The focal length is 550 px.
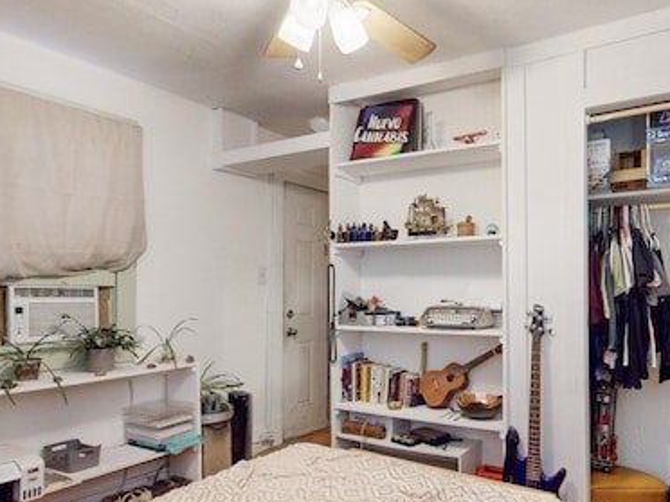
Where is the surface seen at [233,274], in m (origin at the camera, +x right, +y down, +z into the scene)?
(-0.73, 0.17, 3.88)

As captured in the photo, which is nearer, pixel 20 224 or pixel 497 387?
pixel 20 224

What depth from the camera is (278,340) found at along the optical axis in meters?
4.20

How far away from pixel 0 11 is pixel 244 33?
1075 millimetres

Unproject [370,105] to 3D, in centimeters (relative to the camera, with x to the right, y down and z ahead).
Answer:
(20, -87, 344)

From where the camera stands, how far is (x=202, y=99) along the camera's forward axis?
11.8 feet

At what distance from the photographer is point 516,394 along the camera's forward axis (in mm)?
2792

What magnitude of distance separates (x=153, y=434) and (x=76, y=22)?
207 cm

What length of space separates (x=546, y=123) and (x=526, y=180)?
29 centimetres

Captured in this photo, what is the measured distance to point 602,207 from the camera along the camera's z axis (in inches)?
115

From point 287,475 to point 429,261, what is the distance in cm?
191

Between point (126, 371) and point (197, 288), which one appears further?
point (197, 288)

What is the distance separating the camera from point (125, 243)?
3.02 m

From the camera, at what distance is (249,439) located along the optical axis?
347 centimetres

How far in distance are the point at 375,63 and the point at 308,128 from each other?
48.8 inches

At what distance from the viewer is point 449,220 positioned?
3277mm

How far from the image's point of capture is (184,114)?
3579 mm

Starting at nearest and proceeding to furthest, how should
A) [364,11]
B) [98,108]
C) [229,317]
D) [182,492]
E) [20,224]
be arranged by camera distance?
[182,492], [364,11], [20,224], [98,108], [229,317]

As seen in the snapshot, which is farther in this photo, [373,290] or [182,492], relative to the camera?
[373,290]

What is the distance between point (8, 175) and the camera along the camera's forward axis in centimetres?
254

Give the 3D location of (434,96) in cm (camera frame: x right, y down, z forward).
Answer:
(58, -90, 336)

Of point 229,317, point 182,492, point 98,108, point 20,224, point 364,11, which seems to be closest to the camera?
point 182,492

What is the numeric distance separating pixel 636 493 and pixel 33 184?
328cm
